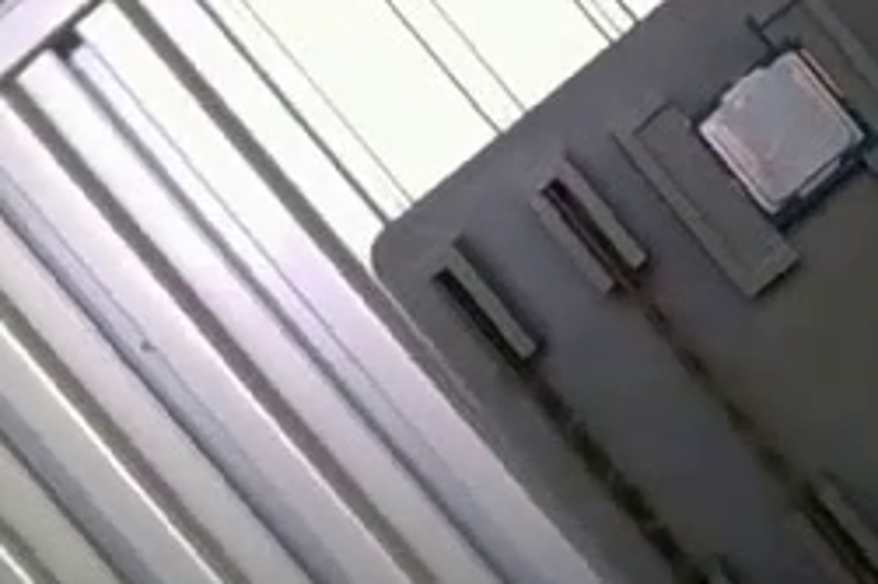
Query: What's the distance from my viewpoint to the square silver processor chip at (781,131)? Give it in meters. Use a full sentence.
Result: The distance between the lens and the square silver processor chip at (781,131) is 0.357 meters.
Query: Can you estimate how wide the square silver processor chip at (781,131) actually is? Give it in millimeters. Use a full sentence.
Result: The width of the square silver processor chip at (781,131) is 33 millimeters.
